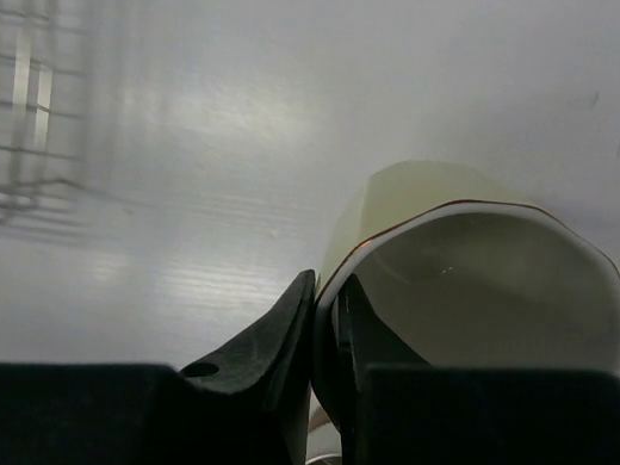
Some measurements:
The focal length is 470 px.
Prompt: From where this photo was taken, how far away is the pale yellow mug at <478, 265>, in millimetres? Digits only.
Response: 187

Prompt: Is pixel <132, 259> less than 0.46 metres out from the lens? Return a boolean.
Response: True

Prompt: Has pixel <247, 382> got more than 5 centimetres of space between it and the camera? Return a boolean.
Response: True

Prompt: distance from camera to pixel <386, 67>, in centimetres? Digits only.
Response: 31.0

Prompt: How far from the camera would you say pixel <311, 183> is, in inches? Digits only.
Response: 12.9

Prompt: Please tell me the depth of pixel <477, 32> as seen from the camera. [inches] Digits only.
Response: 11.8

